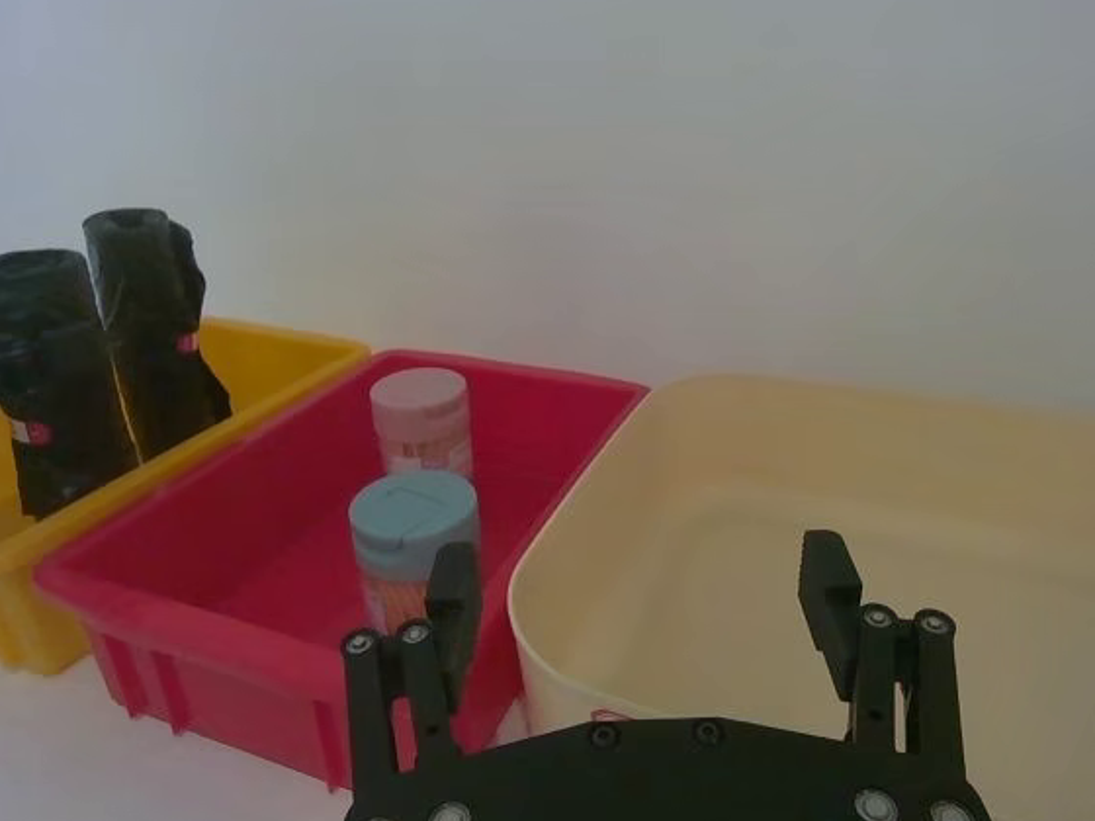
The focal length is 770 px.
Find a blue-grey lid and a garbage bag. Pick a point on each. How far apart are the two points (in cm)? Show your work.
Blue-grey lid: at (417, 511), depth ≈ 29.5 cm
Garbage bag: at (147, 276), depth ≈ 40.6 cm
Difference across the image ≈ 20.3 cm
Depth difference = 40.6 - 29.5 = 11.1 cm
Distance = sqrt(difference across the image^2 + depth difference^2) = sqrt(20.3^2 + 11.1^2) = 23.1 cm
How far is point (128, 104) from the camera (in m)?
0.59
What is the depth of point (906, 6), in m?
0.40
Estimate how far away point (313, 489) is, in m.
0.42
